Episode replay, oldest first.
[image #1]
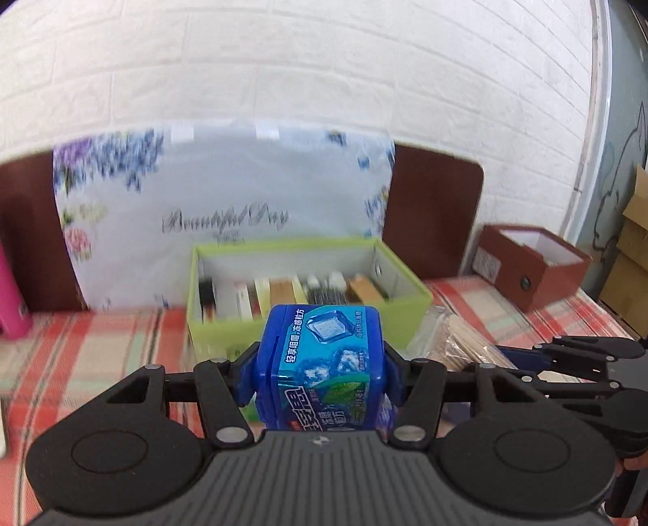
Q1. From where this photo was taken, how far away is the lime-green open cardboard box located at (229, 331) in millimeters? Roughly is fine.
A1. Looks like 278 mm.

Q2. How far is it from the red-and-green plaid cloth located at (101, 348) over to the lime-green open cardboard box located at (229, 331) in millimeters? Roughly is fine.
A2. 206 mm

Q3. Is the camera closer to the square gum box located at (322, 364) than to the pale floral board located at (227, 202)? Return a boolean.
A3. true

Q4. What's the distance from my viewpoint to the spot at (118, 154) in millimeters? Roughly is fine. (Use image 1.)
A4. Looks like 287 mm.

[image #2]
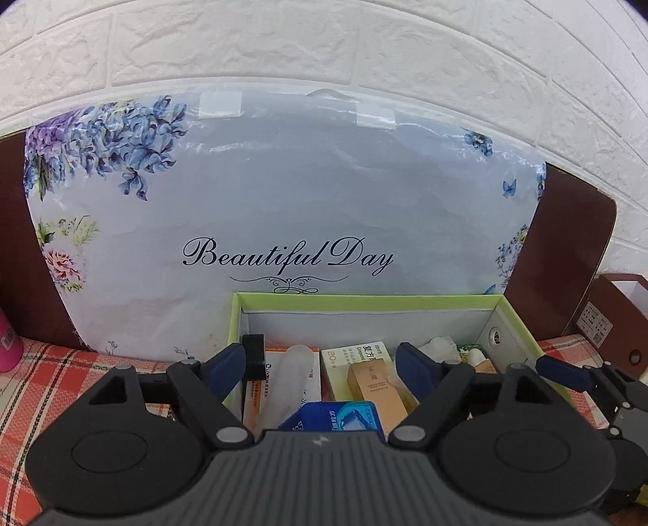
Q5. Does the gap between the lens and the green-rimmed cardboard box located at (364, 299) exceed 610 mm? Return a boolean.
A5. false

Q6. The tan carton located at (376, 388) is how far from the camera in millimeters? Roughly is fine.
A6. Maybe 227 mm.

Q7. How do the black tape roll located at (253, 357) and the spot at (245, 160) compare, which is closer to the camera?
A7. The spot at (245, 160), it seems.

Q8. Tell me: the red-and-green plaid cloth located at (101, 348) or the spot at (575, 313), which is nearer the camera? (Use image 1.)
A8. The red-and-green plaid cloth located at (101, 348) is in front.

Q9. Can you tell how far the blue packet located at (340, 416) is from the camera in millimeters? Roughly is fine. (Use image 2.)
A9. About 175 mm from the camera.

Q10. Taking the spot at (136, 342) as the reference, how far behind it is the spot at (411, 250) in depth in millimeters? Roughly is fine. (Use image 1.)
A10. That's about 175 mm.

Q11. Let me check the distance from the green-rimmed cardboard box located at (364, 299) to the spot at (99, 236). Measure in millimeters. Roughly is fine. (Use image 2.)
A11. Somewhere around 237 mm.

